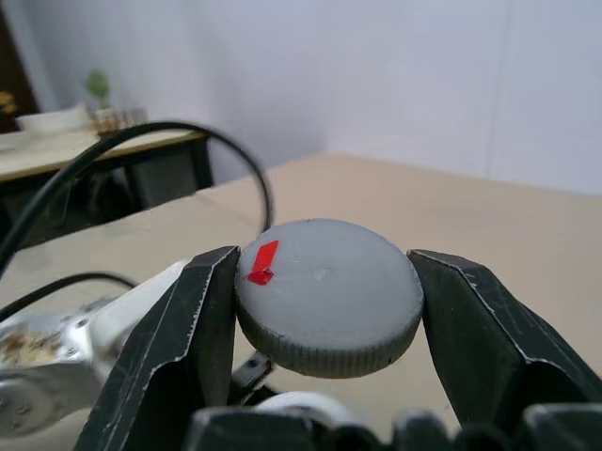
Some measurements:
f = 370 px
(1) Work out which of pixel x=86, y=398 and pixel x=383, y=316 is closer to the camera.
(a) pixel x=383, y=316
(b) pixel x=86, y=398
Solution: (a) pixel x=383, y=316
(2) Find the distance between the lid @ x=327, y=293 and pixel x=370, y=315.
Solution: 0.011 m.
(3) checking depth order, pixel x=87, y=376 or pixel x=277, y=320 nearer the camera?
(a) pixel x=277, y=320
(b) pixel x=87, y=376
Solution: (a) pixel x=277, y=320
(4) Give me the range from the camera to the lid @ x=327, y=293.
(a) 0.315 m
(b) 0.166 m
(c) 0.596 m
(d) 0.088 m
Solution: (d) 0.088 m
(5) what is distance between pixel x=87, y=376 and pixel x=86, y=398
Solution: 0.018 m.
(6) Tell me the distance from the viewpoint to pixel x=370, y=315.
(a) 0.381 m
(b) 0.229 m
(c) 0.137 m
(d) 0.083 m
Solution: (d) 0.083 m
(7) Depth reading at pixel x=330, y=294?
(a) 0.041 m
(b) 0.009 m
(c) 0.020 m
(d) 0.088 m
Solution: (d) 0.088 m
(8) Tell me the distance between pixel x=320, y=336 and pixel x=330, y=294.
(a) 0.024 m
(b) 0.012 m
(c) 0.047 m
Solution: (b) 0.012 m
